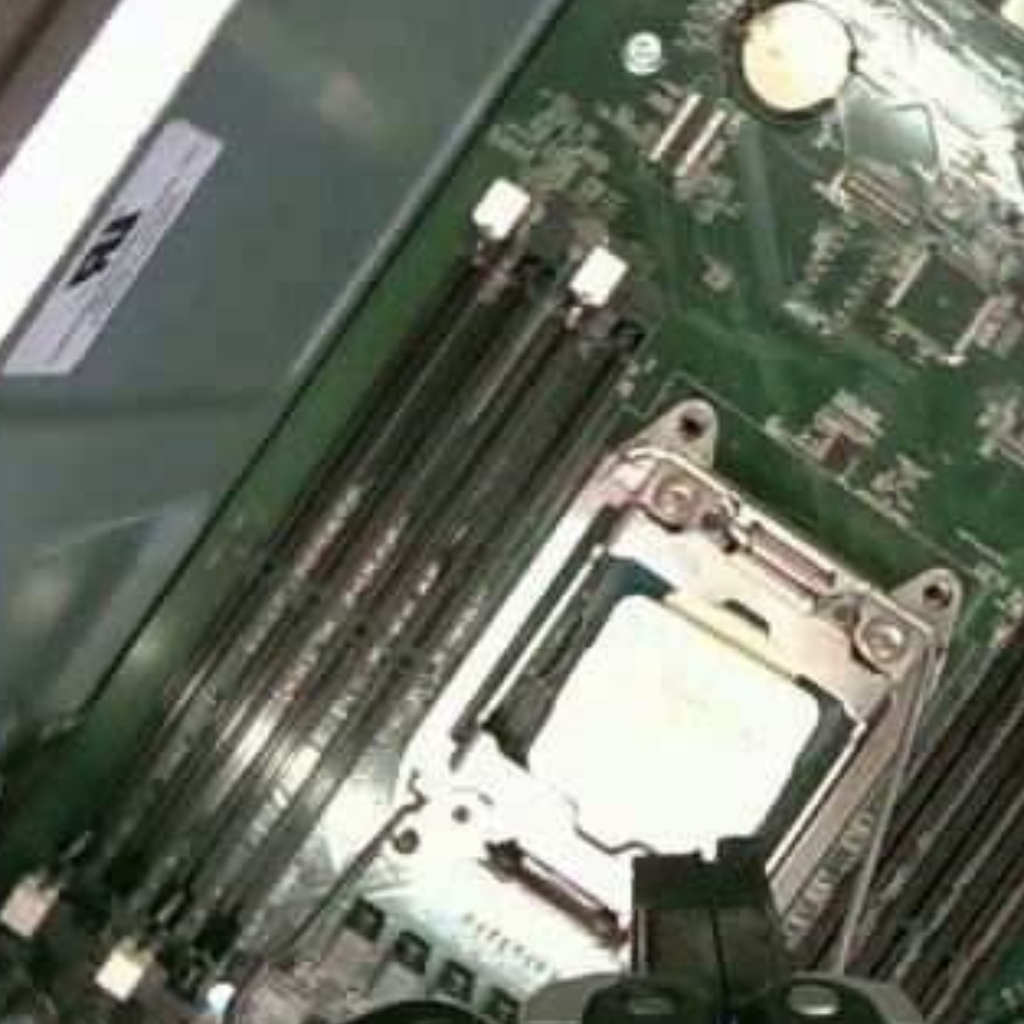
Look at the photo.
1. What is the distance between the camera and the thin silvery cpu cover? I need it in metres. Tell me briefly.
That's 0.236 m.
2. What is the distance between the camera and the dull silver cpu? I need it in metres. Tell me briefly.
That's 0.233 m.
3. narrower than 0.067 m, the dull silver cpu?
Yep
